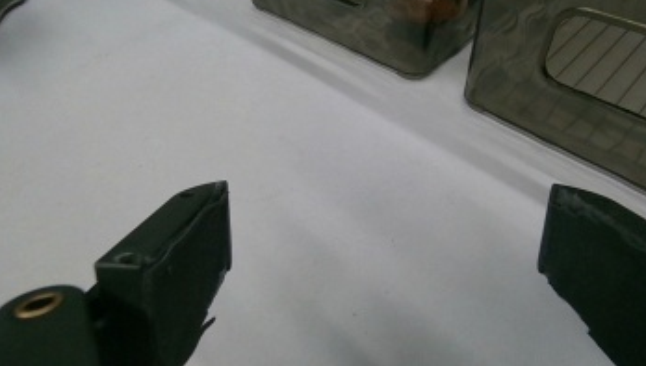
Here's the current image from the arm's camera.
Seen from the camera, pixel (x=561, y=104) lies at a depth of 16 centimeters.
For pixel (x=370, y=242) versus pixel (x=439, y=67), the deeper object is pixel (x=439, y=67).
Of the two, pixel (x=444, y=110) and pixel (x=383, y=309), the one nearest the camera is pixel (x=383, y=309).
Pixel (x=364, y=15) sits 21 centimeters from the camera.
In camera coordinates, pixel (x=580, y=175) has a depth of 16 centimeters.
